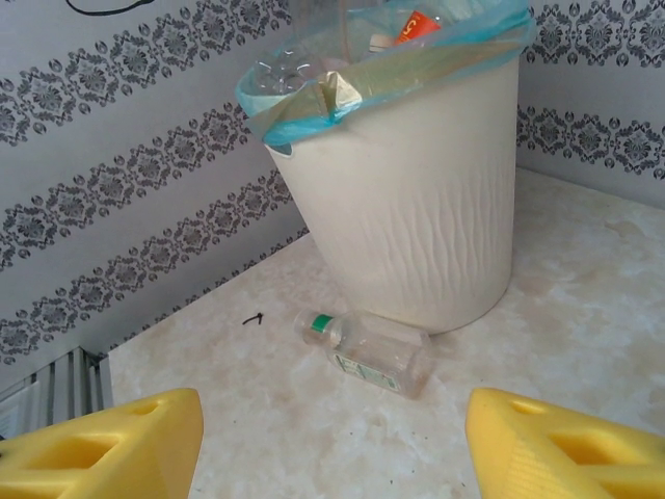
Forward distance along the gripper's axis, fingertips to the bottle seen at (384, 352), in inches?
Roughly 9.9 inches.
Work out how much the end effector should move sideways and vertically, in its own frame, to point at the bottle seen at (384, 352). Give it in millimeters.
Right by 52 millimeters / down by 190 millimeters.
